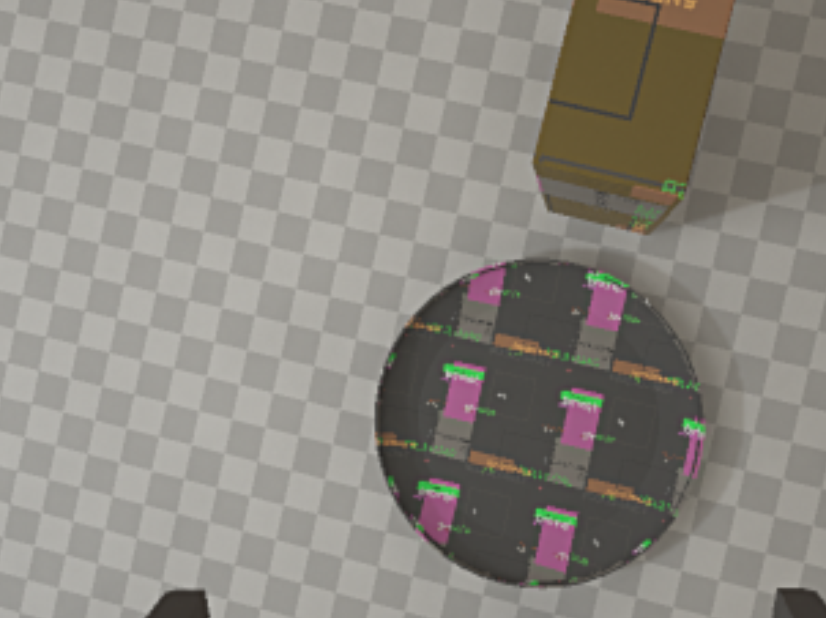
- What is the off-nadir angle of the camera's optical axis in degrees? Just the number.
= 12
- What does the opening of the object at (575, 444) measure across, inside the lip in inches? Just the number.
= 7.5
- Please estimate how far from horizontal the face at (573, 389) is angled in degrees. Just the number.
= 0
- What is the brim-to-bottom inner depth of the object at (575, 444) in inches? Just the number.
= 0.6
